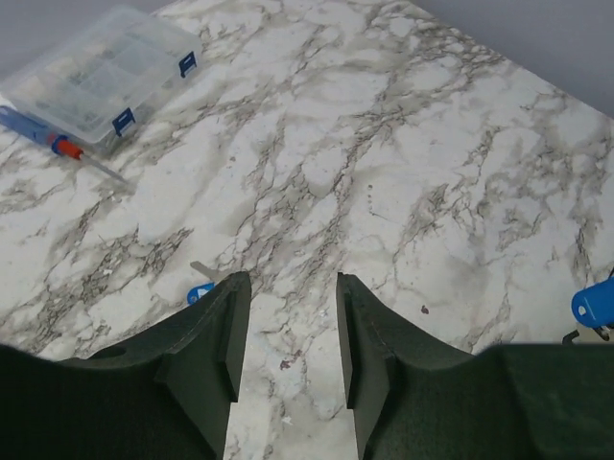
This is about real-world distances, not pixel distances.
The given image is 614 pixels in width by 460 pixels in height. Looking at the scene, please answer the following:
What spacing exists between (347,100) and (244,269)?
28.5 cm

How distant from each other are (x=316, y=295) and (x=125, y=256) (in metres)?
0.197

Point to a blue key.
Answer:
(200,290)

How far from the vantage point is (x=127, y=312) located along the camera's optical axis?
353 mm

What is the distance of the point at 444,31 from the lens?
621 millimetres

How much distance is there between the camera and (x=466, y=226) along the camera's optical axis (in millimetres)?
439

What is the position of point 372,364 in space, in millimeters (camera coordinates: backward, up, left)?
(-82, -28, -14)

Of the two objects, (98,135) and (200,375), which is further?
(98,135)

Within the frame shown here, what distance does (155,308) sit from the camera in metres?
0.358

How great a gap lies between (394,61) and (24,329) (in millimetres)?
570

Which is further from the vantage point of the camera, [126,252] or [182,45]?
[182,45]

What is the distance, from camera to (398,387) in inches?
2.28

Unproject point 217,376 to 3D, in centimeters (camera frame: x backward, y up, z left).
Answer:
(-10.2, -3.9, 2.5)

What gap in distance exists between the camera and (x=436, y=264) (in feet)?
1.348

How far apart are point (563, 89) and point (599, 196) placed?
216 mm

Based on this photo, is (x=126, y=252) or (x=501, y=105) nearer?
(x=126, y=252)

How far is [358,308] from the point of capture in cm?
10.6

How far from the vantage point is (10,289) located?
13.85 inches
